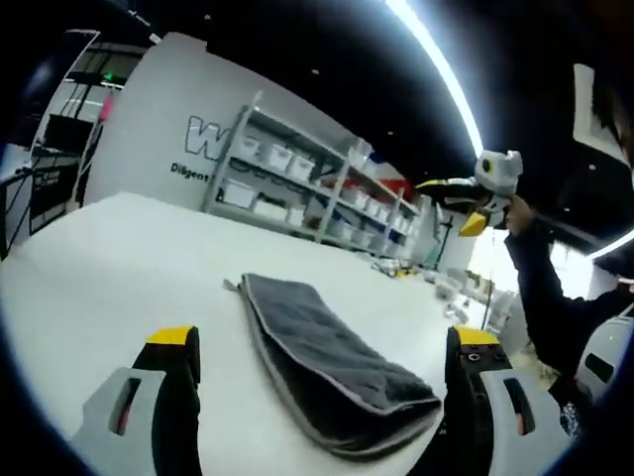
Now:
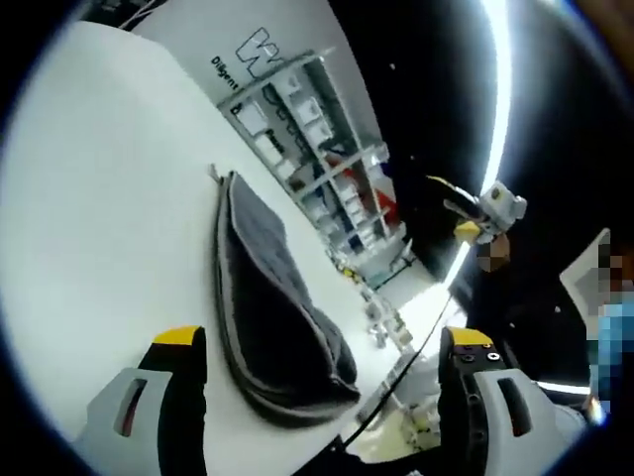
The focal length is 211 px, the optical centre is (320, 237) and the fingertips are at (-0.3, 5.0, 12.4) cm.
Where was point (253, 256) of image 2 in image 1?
[291, 352]
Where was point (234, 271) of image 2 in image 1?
[281, 369]
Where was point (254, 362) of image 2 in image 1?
[324, 429]
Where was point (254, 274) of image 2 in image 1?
[296, 367]
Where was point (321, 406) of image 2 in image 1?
[403, 428]
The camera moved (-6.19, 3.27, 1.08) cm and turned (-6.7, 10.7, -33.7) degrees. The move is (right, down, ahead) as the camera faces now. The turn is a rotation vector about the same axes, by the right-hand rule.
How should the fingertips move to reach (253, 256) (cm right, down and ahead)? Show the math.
In image 1: (291, 352)
Lens distortion: too large to triangulate
Depth by eye ≈ 19.2 cm
Right of the camera ≈ -6.4 cm
Down from the camera ≈ 1.8 cm
From the fingertips = (right, down, depth) − fingertips = (-6.4, 1.8, 19.2) − (-0.3, 5.0, 12.4) = (-6.1, -3.2, 6.8) cm
Between the fingers? no
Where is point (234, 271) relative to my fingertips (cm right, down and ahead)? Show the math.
In image 1: (281, 369)
Lens distortion: too large to triangulate
Depth by eye ≈ 18.0 cm
Right of the camera ≈ -7.9 cm
Down from the camera ≈ 3.1 cm
From the fingertips = (right, down, depth) − fingertips = (-7.9, 3.1, 18.0) − (-0.3, 5.0, 12.4) = (-7.6, -1.9, 5.6) cm
Between the fingers? no
